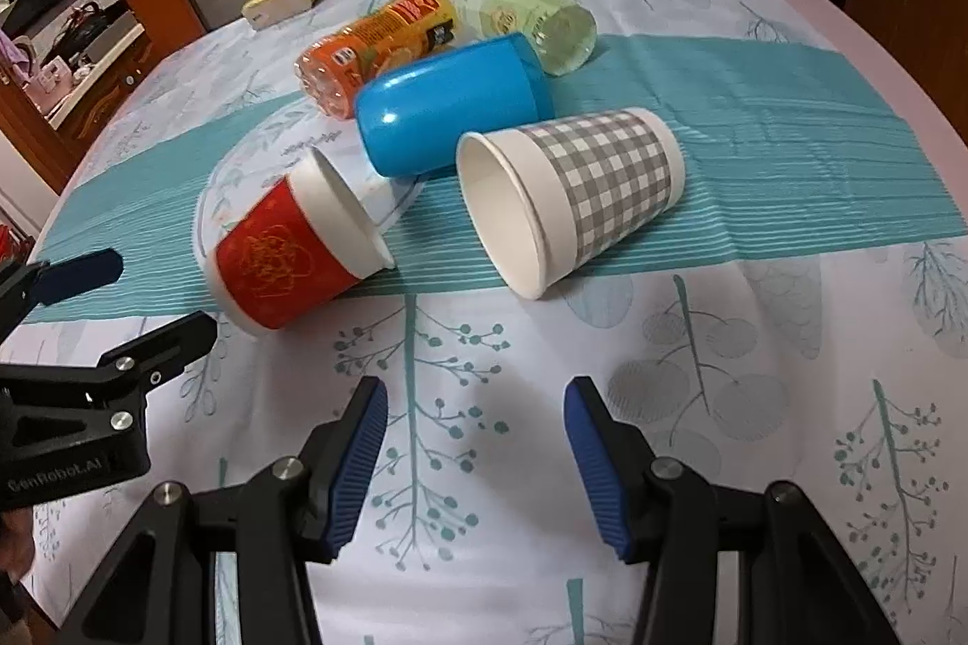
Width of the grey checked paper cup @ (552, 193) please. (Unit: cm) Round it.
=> Close to 6 centimetres.
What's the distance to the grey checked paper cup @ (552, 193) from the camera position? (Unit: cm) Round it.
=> It's roughly 14 centimetres from the lens.
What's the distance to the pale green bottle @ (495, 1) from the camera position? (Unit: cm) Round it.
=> Roughly 26 centimetres from the viewpoint.
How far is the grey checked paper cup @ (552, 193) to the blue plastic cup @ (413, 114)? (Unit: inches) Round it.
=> Best guess: 4 inches.
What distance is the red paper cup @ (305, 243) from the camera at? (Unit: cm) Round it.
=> Its depth is about 17 centimetres.
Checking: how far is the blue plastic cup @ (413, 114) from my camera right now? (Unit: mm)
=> Close to 207 millimetres.
